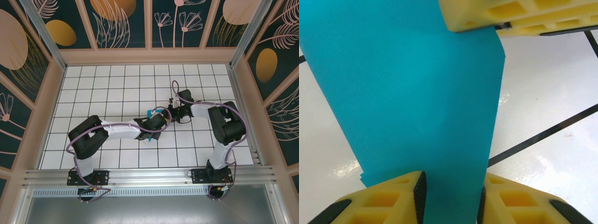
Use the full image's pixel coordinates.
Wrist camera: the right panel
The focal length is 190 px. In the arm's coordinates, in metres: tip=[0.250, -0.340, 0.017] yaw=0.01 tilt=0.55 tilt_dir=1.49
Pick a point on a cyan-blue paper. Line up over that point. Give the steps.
Cyan-blue paper: pixel (416, 93)
Spot straight below the gripper: (449, 176)
Error right in the picture ≈ -0.019 m
Error up in the picture ≈ 0.046 m
Picture right, in the arm's axes = (cos(yaw), sin(yaw)) = (cos(0.01), sin(0.01)) = (1.000, 0.010)
Picture up, in the arm's axes = (-sin(yaw), cos(yaw)) = (-0.010, 1.000)
Move = error right × picture right + error up × picture up = -0.019 × (1.000, 0.010) + 0.046 × (-0.010, 1.000) = (-0.019, 0.046) m
Target = tip + move = (0.250, -0.340) + (-0.019, 0.046) = (0.231, -0.294) m
Length of the move = √((-0.019)² + 0.046²) = 0.050 m
Lined up before the move (within 0.02 m)? 0.050 ≥ 0.02, so no
